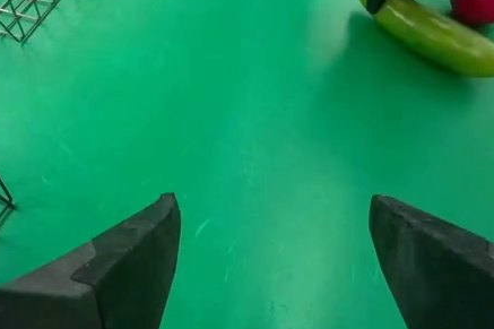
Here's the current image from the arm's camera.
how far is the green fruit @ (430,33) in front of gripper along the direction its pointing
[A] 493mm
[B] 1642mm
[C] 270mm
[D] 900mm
C
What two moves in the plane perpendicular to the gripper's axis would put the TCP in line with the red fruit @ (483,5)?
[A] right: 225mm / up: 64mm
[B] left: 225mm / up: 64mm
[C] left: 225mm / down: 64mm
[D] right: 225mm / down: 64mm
A
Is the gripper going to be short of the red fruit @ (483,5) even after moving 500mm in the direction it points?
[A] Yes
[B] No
B
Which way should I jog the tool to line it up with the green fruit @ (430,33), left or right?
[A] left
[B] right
B
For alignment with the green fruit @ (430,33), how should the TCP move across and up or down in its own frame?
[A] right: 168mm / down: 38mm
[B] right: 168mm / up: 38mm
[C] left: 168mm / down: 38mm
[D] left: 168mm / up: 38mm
B
